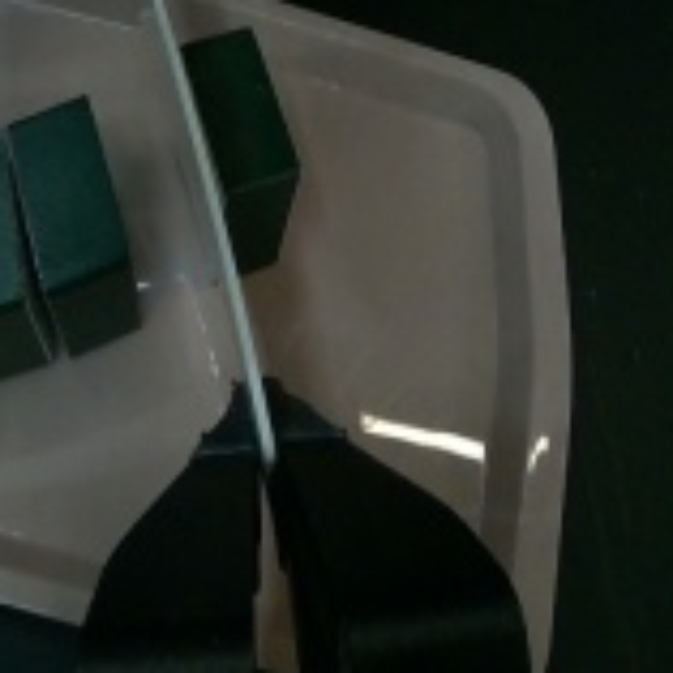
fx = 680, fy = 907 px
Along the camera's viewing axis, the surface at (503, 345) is 8.2 in out.
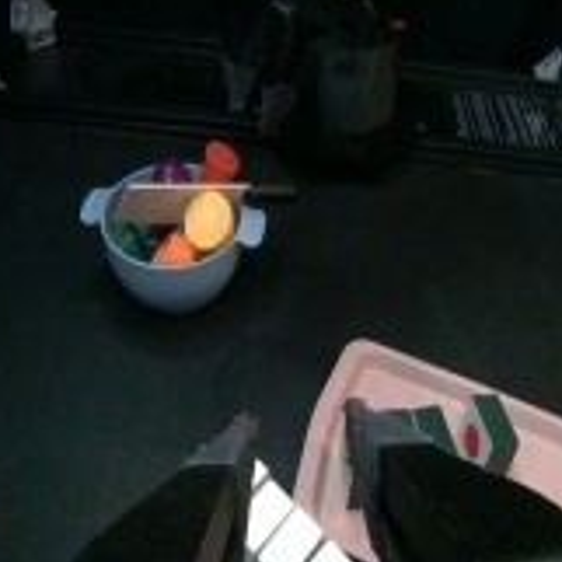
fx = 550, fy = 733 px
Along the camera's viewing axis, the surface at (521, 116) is 29.8 in out.
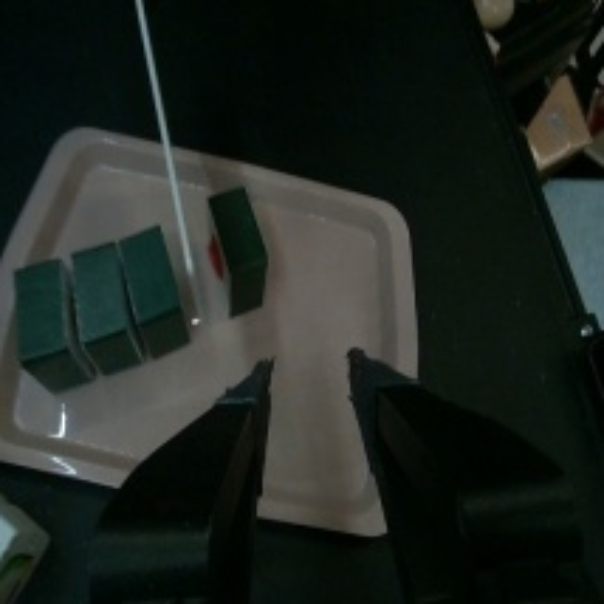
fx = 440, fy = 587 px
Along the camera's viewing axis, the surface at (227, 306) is 10.0 in out.
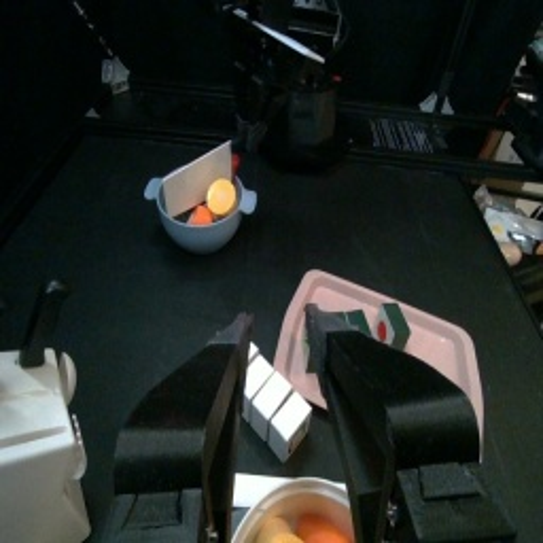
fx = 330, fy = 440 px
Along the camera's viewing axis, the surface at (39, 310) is 8.3 in out.
